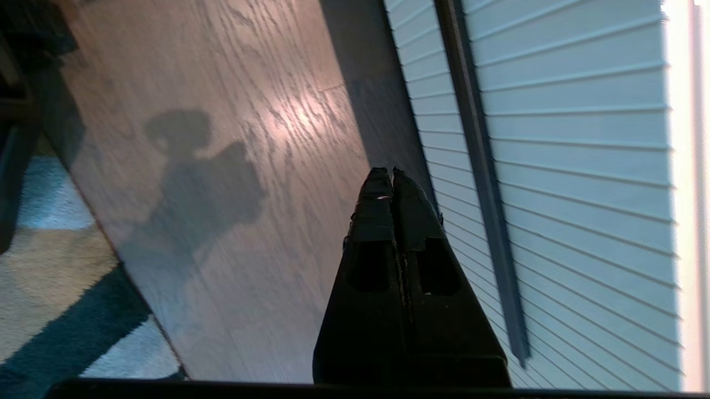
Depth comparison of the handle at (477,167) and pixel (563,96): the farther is the handle at (477,167).
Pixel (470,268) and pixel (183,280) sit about 16.3 in from each other.
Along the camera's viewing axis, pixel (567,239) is 10.8 in out.
